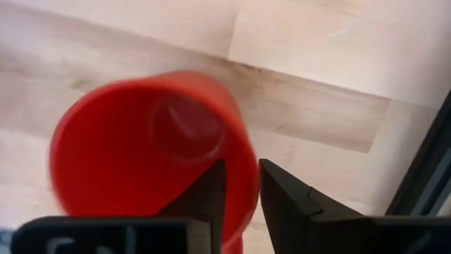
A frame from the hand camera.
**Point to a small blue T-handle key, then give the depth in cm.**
The camera can't see the small blue T-handle key from here.

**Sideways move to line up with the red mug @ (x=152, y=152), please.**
left by 5.9 cm

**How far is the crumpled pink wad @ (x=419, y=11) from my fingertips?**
No crumpled pink wad in view, so I can't say.

